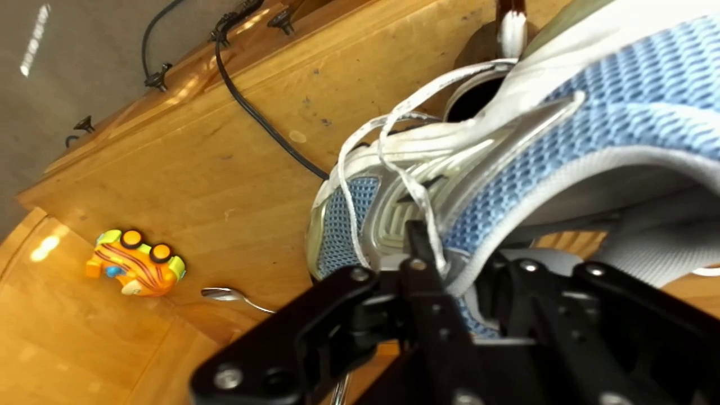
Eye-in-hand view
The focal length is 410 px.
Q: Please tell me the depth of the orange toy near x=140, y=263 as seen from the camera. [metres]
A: Approximately 0.578 metres
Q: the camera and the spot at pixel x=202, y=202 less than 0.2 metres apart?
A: No
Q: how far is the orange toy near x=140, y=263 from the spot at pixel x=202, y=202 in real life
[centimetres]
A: Approximately 15.9 centimetres
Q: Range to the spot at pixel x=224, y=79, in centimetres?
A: Approximately 38.0 centimetres
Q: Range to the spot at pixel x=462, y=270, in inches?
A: Approximately 5.4 inches
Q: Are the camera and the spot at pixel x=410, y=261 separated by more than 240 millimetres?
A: No
